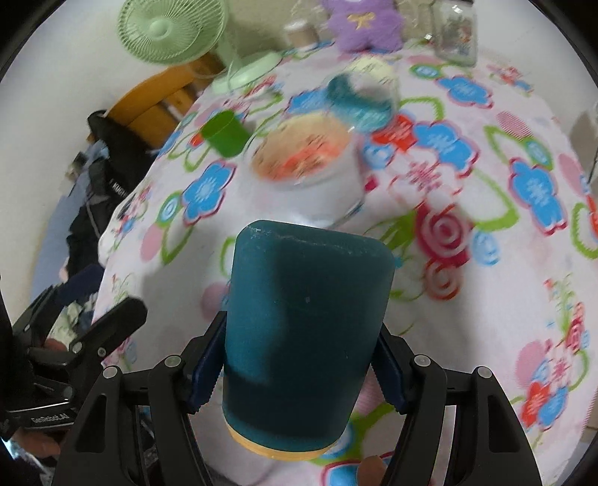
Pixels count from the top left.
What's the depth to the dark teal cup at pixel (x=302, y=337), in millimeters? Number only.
77
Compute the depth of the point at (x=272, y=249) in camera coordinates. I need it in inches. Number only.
3.0
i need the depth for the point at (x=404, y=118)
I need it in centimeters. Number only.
19.6
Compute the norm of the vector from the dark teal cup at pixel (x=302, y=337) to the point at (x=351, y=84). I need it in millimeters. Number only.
230
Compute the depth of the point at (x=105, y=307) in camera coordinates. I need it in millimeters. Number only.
277
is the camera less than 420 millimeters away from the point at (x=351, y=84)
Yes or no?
yes
